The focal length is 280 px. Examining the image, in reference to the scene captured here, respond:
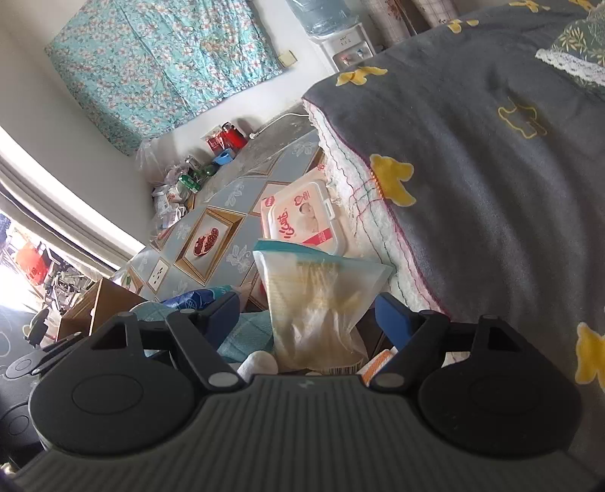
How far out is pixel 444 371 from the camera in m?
0.056

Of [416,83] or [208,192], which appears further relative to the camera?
[208,192]

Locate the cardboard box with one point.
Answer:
(95, 307)

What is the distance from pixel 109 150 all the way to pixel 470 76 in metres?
2.073

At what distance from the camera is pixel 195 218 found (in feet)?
1.744

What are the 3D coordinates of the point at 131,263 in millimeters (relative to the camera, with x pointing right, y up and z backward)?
(-446, -80, -613)

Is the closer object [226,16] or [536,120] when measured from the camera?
[536,120]

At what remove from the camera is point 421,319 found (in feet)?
0.294

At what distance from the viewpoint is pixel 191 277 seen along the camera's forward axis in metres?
0.435

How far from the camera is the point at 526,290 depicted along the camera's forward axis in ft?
0.492

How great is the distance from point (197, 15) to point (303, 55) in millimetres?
679

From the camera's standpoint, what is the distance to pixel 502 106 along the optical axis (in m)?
0.240

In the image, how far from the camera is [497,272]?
16.4 centimetres

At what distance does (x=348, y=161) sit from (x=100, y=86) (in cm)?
190.2

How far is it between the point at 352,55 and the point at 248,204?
4.019 feet

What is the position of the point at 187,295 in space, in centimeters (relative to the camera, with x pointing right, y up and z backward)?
(-12.8, -6.8, -27.8)

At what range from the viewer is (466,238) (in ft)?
0.606
